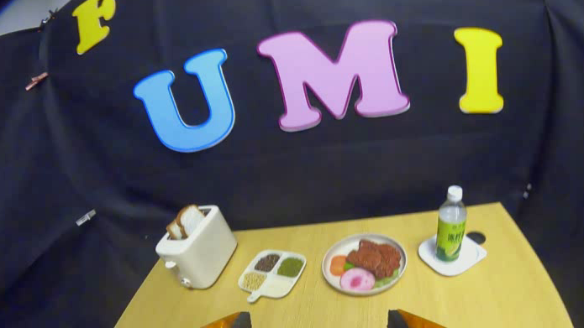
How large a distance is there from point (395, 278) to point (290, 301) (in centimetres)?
24.9

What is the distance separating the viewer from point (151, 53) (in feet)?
2.292

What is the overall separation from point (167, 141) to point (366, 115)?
60.8 cm

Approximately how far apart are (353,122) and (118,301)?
4.277ft

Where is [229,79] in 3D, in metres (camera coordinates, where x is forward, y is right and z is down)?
(0.719, -0.173, -0.273)

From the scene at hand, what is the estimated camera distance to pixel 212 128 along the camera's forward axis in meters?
0.792

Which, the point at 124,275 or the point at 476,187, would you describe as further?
the point at 124,275

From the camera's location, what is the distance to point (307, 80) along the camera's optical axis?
2.285 feet

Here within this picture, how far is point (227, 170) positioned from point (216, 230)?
218 millimetres

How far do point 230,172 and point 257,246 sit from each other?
278mm

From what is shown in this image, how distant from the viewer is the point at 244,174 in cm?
84.9

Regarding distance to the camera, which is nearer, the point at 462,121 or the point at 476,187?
the point at 462,121

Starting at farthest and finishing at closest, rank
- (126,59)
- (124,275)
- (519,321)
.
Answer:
(124,275), (126,59), (519,321)

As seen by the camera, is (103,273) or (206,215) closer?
(206,215)

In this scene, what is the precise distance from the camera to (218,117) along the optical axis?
77.4 cm

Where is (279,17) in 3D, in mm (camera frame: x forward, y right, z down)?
(627, -44, -448)

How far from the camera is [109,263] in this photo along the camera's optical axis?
0.973 m

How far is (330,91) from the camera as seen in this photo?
0.702 metres

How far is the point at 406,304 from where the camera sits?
0.453 metres

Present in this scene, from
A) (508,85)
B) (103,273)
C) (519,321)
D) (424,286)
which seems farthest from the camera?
(103,273)

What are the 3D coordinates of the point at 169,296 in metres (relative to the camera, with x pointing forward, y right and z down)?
(0.657, -0.373, 0.418)

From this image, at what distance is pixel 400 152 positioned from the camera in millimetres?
749

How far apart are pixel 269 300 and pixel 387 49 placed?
77.5cm
